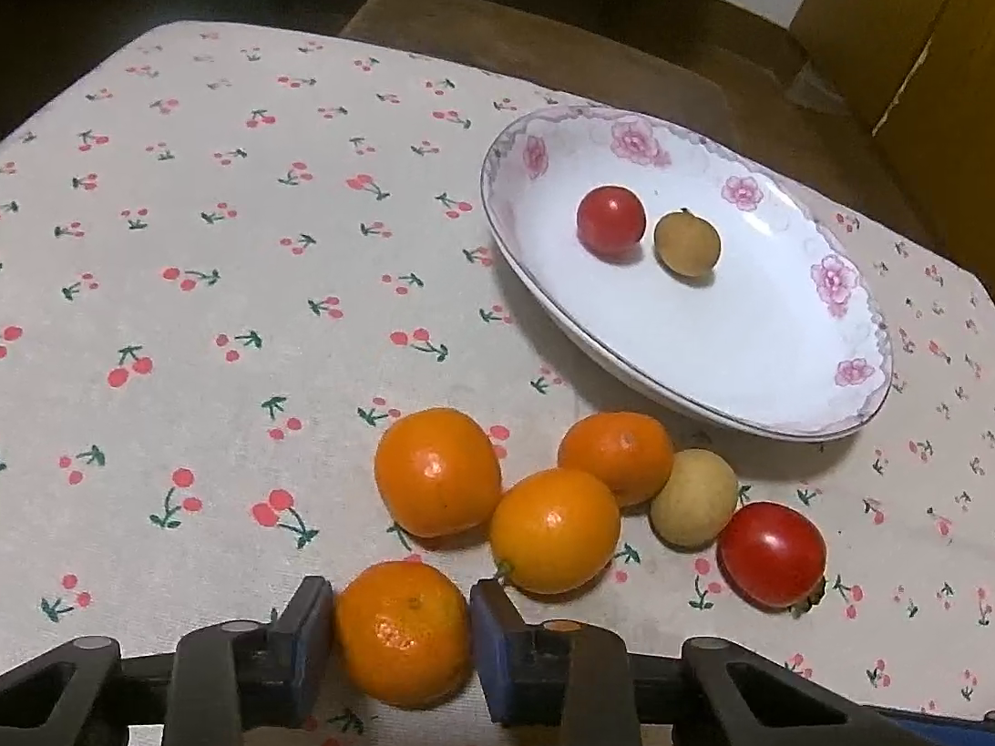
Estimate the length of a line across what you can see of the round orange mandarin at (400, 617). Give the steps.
Actual size ≈ 3.3 cm
Edge pixels: (396, 561), (408, 708)
Apparent size = √((408 - 396)² + (708 - 561)²) = 147 px
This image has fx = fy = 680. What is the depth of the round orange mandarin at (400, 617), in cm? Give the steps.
Distance from the camera = focal length × actual size / apparent size = 680 × 3.3 / 147 = 15.3 cm
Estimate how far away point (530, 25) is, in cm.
43.5
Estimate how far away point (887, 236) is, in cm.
34.2
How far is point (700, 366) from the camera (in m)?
0.244
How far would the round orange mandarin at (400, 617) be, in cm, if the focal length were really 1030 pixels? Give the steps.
Distance from the camera = focal length × actual size / apparent size = 1030 × 3.3 / 147 = 23.1 cm
